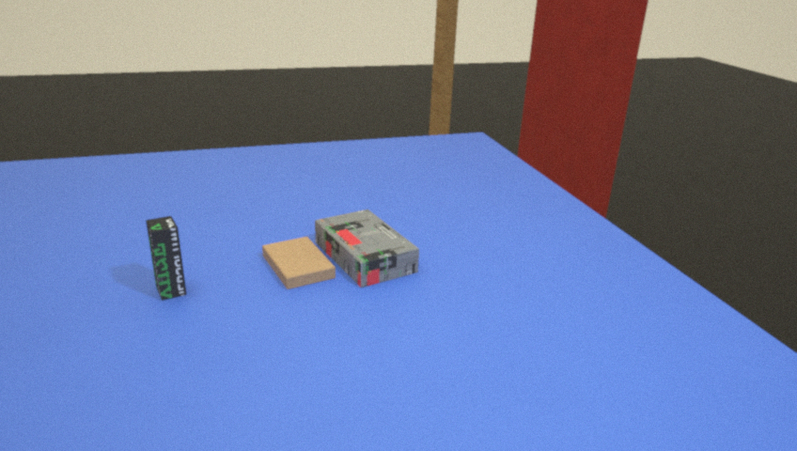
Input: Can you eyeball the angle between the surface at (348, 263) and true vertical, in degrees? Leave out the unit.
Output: 0
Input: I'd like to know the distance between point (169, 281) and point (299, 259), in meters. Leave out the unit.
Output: 0.092
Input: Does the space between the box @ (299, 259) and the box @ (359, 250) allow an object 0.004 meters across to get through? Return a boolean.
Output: True
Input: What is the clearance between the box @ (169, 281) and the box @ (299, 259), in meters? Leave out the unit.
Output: 0.064
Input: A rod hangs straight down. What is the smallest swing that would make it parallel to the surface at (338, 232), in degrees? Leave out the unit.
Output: 89
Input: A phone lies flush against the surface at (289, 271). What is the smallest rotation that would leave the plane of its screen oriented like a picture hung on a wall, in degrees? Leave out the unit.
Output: 89
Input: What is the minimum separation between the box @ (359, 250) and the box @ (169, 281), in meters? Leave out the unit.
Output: 0.111
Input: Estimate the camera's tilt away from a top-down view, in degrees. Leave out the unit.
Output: 64
